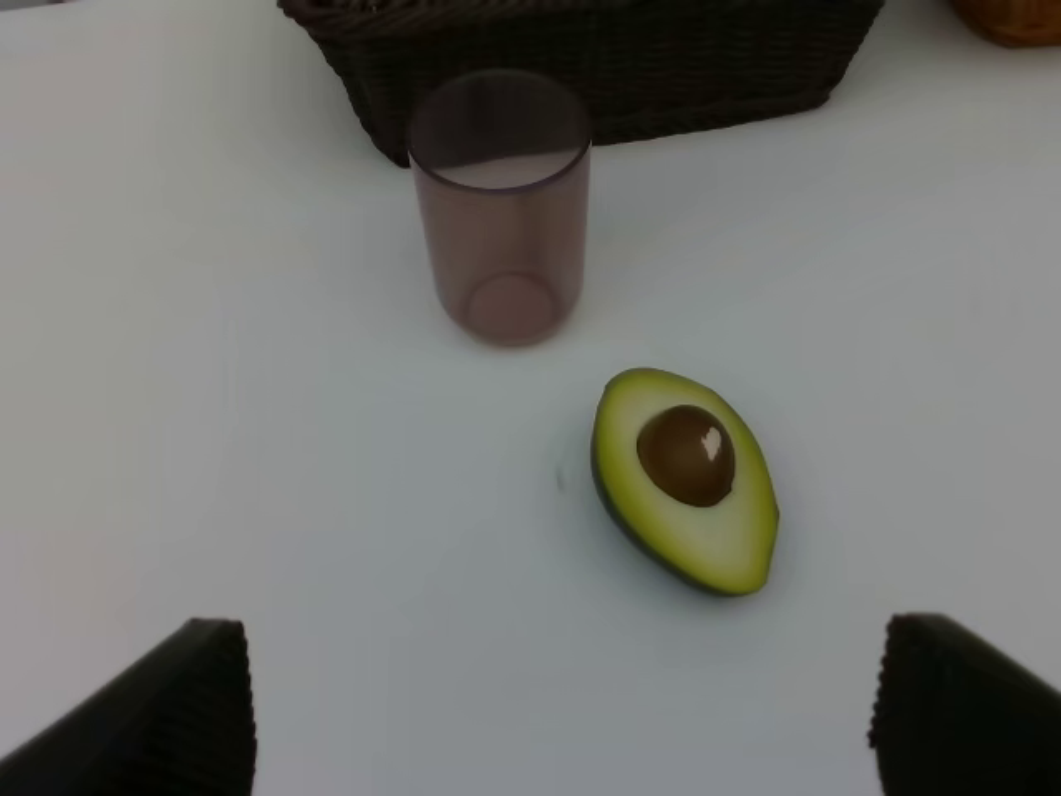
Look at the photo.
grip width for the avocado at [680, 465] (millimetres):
86
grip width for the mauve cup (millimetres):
65
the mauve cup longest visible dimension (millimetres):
114
